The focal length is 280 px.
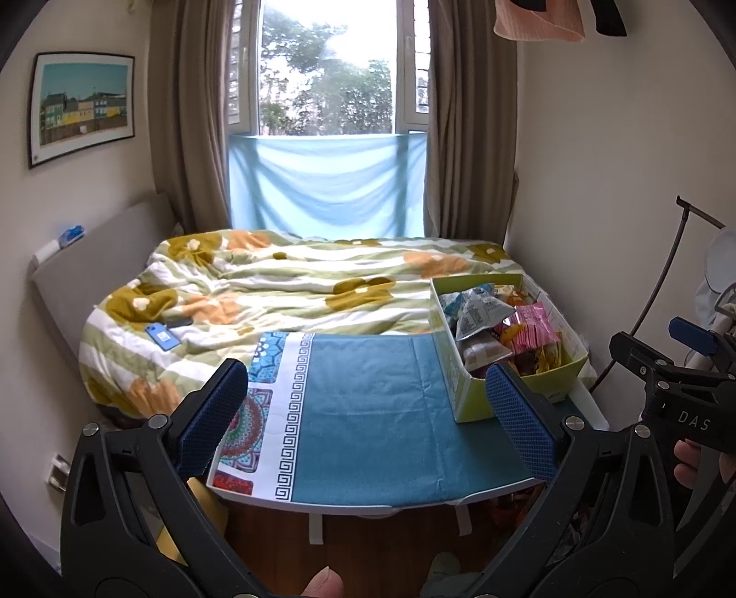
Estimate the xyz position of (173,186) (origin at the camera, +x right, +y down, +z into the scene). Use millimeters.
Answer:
(-1161, -568, 1334)

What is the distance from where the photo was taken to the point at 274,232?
61.03 inches

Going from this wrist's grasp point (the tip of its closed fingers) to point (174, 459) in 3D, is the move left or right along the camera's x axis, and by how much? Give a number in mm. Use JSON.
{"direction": "left", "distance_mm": 59}

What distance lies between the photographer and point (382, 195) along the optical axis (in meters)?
1.673

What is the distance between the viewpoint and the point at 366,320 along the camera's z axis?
97.6cm

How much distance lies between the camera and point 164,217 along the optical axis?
1.329 metres

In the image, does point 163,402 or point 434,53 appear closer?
point 163,402

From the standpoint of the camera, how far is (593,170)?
2.534 ft

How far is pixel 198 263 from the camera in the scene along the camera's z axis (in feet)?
3.944

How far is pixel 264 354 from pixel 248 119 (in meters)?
1.501

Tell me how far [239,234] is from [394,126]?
1.098m

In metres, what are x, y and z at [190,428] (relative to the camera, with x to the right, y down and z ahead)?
(-0.056, 0.046, 0.067)

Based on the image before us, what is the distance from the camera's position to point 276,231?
1600 millimetres

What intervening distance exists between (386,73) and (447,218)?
0.973 meters

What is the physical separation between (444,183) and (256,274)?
1110 mm

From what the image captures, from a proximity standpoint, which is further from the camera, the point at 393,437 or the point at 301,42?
the point at 301,42

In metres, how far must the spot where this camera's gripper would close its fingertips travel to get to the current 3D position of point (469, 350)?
0.362

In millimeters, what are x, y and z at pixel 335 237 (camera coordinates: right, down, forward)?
(-201, -275, 1751)

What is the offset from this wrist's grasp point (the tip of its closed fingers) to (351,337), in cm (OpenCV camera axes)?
(-3.7, 10.0, 53.6)

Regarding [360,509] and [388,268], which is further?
[388,268]

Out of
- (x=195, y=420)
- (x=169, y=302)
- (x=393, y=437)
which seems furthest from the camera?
(x=169, y=302)

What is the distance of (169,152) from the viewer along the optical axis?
1.229 m

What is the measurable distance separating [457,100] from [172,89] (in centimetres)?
164.5

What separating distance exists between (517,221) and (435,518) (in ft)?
5.197

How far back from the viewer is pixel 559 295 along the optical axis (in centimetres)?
111.2

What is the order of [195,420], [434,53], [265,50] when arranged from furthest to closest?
[265,50] > [434,53] > [195,420]

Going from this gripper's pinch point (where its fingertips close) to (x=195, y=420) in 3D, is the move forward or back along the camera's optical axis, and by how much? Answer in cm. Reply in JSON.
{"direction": "back", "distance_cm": 5.9}
